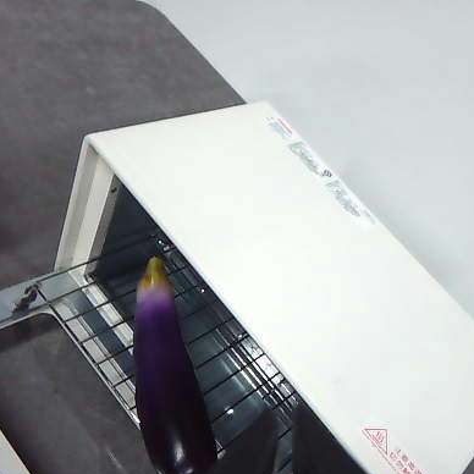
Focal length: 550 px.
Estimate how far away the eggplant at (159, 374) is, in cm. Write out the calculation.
Real size: about 4.2 cm
Edges: (136, 381), (191, 366)
Size in the image = sqrt((191 - 136)^2 + (381 - 366)^2) = 57 px
Depth = focal length * real size / size in the image = 550 * 4.2 / 57 = 40.5 cm
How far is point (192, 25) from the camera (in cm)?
93.1
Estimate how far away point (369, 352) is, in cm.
40.9
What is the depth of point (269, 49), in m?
0.850
